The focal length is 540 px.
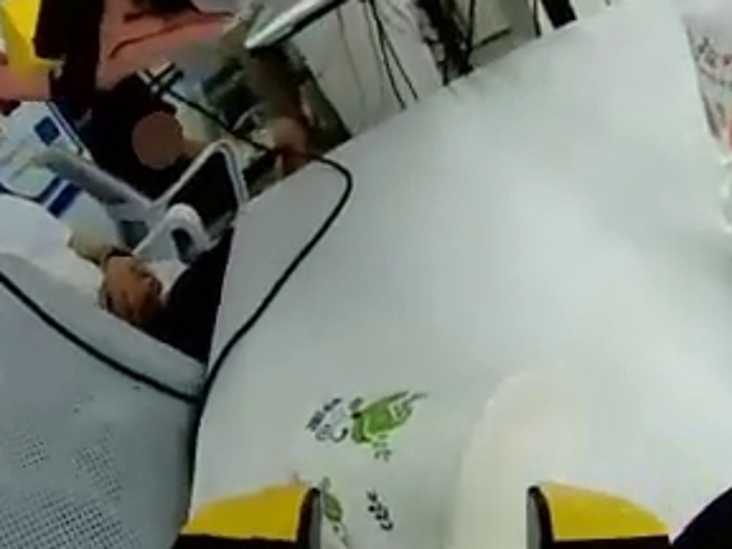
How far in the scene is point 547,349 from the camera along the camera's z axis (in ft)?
0.698

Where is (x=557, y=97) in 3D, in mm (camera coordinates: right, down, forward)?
(143, -133, 368)

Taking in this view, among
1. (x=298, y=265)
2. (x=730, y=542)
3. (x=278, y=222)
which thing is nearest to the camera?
(x=730, y=542)

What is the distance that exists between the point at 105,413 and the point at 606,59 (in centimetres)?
43.9

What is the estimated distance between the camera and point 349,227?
384 mm

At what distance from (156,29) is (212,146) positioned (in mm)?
1320

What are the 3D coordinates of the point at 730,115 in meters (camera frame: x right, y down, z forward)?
(0.111, -0.048, 0.131)

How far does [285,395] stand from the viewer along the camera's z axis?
282mm

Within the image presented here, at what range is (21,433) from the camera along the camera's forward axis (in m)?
0.234

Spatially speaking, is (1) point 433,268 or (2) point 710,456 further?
(1) point 433,268

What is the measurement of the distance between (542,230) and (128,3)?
0.821 ft

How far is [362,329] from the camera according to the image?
11.43 inches

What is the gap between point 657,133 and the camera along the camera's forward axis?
27.5 cm

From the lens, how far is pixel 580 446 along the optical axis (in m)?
0.172

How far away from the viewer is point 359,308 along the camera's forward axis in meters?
0.305

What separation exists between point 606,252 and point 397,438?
150mm

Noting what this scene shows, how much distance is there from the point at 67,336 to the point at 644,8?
55.1 cm

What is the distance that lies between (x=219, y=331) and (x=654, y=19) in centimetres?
45.0

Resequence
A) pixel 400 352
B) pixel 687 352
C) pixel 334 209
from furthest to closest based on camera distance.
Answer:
1. pixel 334 209
2. pixel 400 352
3. pixel 687 352

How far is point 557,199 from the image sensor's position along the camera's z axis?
28.2cm

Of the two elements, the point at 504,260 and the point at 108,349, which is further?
the point at 108,349

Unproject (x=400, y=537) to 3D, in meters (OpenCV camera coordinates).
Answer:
(0.008, 0.067, 0.124)

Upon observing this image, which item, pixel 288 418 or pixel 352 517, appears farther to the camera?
pixel 288 418
